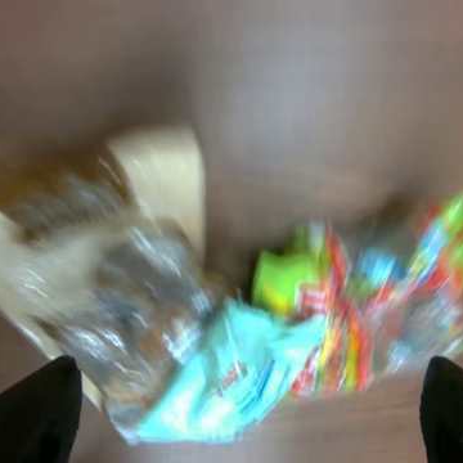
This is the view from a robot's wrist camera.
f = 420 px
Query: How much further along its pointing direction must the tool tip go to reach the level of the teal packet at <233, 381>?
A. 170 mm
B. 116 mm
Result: B.
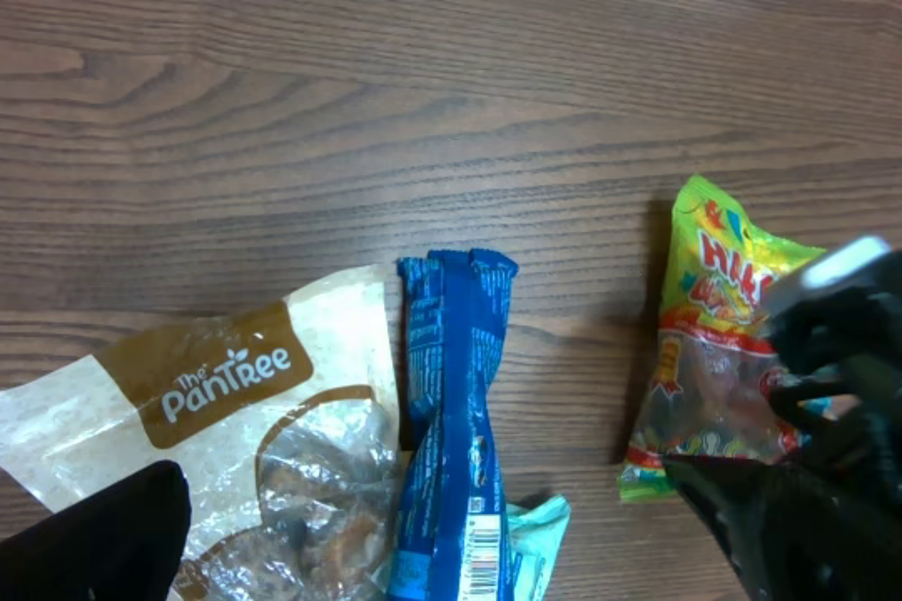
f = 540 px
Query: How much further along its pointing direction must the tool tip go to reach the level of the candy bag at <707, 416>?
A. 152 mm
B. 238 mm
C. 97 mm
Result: A.
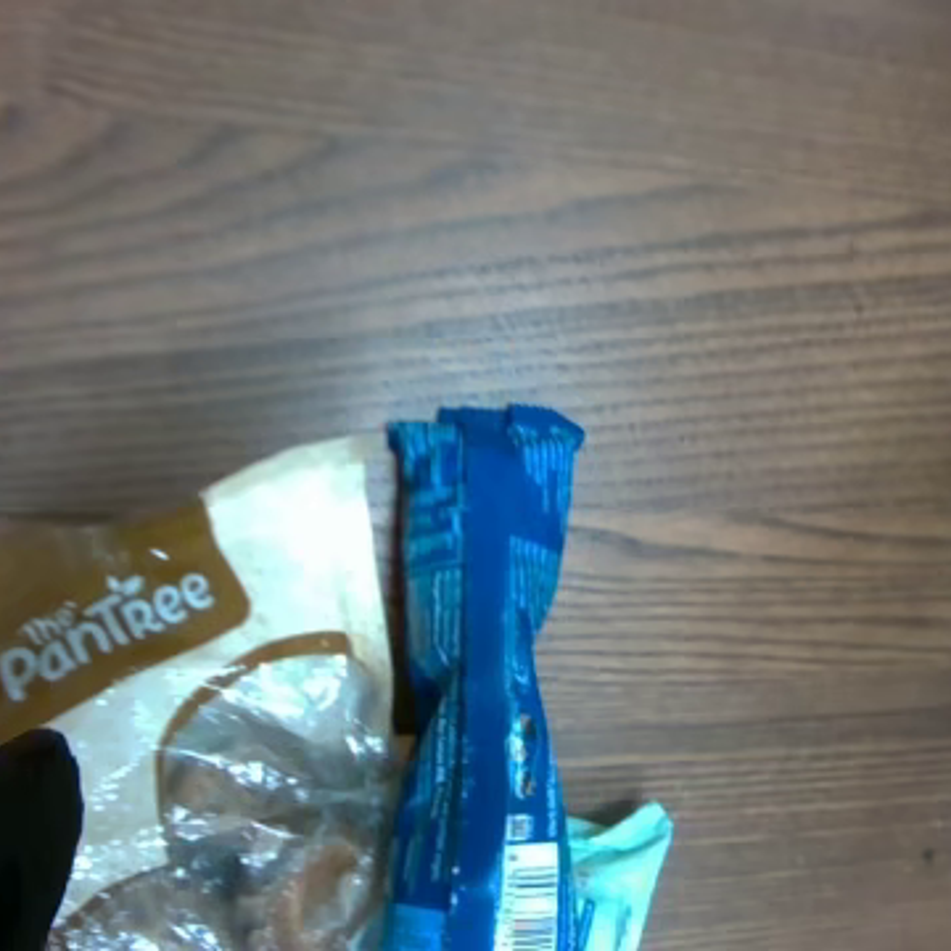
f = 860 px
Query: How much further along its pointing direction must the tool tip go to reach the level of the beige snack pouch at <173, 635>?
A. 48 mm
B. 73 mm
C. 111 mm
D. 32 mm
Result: C.
